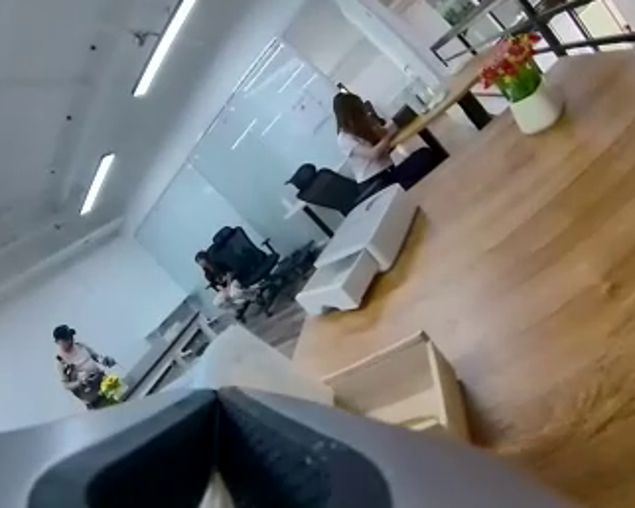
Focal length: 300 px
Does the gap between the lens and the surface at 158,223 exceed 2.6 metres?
Yes
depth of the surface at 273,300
The distance from the camera to the surface at 273,300 is 3.84 metres.
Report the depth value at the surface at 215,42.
The estimated depth of the surface at 215,42 from the camera is 3.10 metres.
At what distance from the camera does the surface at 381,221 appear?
The picture puts the surface at 381,221 at a depth of 0.69 metres.
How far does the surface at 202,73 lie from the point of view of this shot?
The surface at 202,73 appears at a camera distance of 3.31 metres.
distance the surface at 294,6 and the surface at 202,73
The straight-line distance between the surface at 294,6 and the surface at 202,73 is 1.46 metres.
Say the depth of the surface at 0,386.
The surface at 0,386 has a depth from the camera of 2.22 metres.
